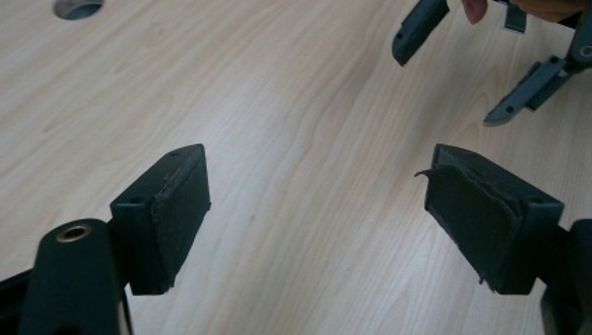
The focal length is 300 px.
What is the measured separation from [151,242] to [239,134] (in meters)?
0.18

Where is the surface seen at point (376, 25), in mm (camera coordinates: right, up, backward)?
(83, 148, -314)

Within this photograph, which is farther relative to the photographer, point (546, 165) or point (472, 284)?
point (546, 165)

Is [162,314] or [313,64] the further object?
[313,64]

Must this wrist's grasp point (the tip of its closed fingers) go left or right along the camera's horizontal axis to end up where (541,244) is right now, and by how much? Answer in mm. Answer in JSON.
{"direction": "right", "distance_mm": 45}

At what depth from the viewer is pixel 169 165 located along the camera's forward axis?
0.09 meters

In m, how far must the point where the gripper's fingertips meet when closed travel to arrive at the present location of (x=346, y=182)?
0.12

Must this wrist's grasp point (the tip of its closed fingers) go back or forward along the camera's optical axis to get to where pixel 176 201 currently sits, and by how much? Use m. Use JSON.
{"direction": "back", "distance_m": 0.033}

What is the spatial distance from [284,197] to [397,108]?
0.13 meters

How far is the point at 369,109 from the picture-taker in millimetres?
263

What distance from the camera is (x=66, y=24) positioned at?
29.8 centimetres

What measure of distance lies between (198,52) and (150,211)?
0.26 m

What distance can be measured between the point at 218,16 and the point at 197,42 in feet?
0.14

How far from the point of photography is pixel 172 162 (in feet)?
0.29

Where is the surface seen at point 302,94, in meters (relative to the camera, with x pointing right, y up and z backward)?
(0.005, 0.065, -0.269)

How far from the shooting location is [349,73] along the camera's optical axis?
0.28 meters

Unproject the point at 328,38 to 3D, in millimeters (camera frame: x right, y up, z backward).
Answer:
(33, 129, -302)

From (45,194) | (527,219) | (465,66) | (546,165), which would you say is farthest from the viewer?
(465,66)

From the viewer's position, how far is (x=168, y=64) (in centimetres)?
27.9

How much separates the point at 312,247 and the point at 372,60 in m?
0.19

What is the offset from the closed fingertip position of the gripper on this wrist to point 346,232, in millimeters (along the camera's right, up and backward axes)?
(26, -44, -102)

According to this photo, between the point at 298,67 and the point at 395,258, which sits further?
the point at 298,67

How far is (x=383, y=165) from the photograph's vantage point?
23.9 centimetres

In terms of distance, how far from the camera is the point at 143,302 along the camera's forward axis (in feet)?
0.62

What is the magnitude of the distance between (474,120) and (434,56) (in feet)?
0.26

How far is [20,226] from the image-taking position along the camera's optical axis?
208 mm

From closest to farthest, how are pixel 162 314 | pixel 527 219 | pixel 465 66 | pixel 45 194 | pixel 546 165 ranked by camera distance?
pixel 527 219, pixel 162 314, pixel 45 194, pixel 546 165, pixel 465 66
